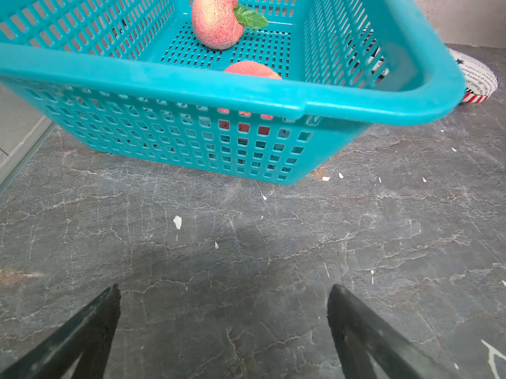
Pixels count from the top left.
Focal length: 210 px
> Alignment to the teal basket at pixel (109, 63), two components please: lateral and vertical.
4.5 centimeters to the left, 8.9 centimeters up.
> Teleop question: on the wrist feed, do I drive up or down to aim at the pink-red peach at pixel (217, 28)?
Up.
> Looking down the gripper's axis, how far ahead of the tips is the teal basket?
About 3.3 centimeters.
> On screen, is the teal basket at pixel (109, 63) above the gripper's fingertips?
Yes.
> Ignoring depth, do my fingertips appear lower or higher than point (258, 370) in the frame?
Higher.
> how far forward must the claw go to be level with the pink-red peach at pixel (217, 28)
About 24.6 centimeters.
